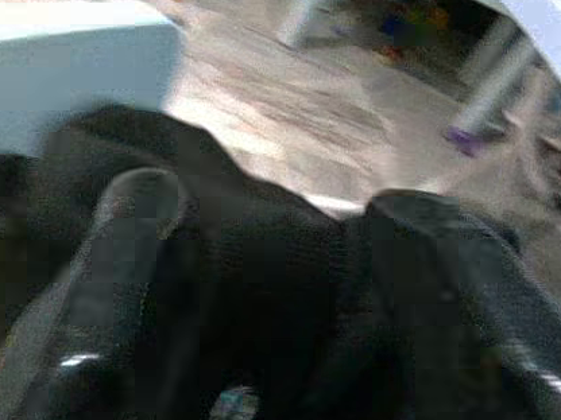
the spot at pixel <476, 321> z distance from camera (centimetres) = 7
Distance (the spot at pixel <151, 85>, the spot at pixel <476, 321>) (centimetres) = 38
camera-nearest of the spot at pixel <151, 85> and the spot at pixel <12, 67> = spot at pixel <12, 67>
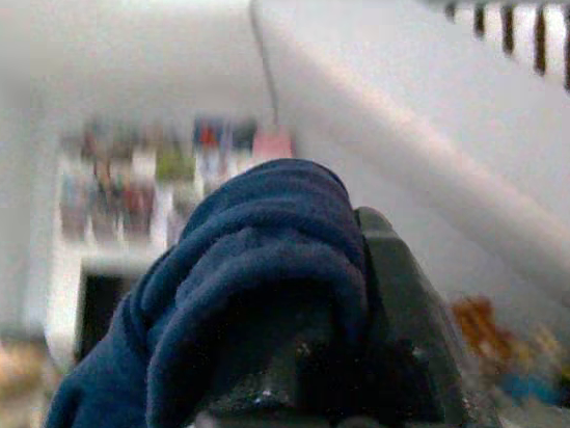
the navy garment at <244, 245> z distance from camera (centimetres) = 7
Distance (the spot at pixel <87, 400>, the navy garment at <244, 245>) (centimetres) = 6
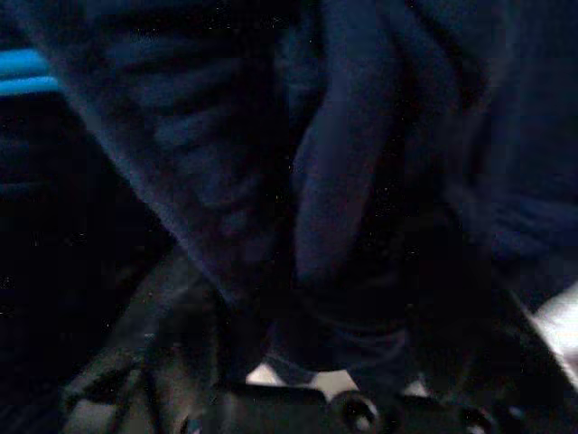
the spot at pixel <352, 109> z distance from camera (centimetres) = 6
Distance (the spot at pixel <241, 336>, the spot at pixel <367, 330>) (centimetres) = 3
